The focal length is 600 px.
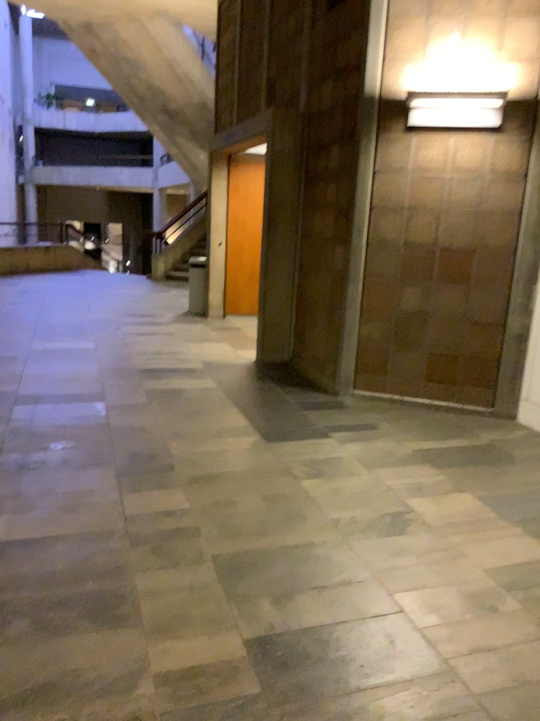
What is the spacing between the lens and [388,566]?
8.00ft

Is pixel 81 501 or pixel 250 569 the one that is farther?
pixel 81 501

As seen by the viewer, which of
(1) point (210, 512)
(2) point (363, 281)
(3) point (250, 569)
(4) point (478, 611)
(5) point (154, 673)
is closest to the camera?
(5) point (154, 673)

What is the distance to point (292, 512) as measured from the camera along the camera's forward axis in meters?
2.84

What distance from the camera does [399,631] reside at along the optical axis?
2.05 m

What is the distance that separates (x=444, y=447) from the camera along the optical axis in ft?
12.5

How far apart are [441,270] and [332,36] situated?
200cm

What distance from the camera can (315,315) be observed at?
16.4 feet

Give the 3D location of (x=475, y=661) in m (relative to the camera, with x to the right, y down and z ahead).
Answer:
(0.66, 0.99, 1.92)

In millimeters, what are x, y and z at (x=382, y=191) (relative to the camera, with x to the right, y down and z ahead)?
(829, -1174, 4367)

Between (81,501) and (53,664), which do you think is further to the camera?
(81,501)

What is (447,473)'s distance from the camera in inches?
134

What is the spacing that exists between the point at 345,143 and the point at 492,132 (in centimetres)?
106

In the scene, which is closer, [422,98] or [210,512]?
[210,512]

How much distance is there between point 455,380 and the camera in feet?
14.7

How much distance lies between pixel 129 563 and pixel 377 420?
7.68 feet

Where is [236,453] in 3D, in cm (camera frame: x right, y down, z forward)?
(-19, 59, 351)

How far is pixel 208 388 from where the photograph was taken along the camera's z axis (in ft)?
15.6

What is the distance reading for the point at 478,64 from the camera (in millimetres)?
4016

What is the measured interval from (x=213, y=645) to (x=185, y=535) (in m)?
0.70

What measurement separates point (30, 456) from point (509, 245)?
3388 millimetres

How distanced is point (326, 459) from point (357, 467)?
194mm

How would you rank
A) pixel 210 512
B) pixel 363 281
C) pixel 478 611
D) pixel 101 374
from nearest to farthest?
pixel 478 611, pixel 210 512, pixel 363 281, pixel 101 374
